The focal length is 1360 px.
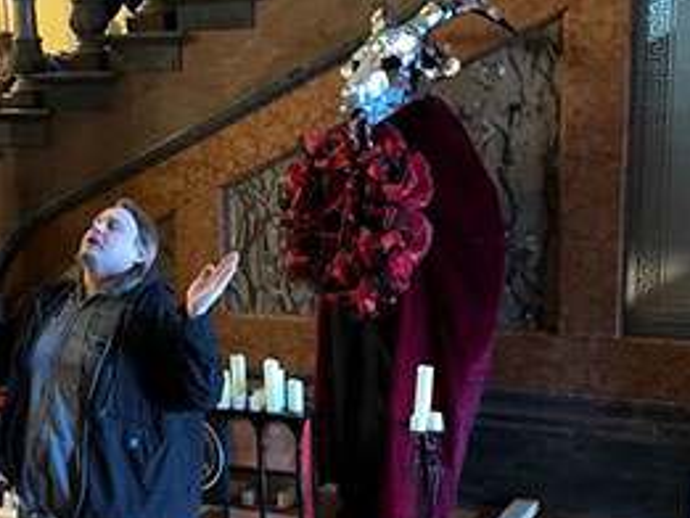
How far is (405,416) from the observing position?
4.16 meters

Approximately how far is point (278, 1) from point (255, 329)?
120 cm

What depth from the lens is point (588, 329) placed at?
461 centimetres

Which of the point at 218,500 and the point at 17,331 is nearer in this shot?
the point at 17,331

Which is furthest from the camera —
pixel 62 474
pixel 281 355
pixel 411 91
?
pixel 281 355

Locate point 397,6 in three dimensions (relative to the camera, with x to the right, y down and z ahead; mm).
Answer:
(173, -854, 4716)

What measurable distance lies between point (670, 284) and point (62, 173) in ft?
7.87

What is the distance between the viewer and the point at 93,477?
3.48 m

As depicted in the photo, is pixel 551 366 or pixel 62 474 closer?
pixel 62 474

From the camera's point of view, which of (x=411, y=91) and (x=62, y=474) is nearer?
(x=62, y=474)

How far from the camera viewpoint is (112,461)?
348cm

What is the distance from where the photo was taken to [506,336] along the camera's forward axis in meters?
4.74

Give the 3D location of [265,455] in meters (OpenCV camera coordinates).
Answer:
(-0.25, 0.62, 4.24)

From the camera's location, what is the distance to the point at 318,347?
4353mm

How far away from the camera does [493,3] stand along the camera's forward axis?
4.56 metres

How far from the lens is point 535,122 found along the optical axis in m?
4.60

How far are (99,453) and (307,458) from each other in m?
0.90

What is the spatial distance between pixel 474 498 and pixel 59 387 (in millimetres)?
1824

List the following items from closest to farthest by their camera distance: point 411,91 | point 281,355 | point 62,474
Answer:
point 62,474 → point 411,91 → point 281,355

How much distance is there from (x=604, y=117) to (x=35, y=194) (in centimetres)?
232

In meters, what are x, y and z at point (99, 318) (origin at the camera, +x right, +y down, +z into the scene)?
(-0.65, 0.16, 3.53)

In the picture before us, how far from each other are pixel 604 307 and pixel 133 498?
1831mm

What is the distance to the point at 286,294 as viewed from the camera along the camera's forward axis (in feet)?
16.5
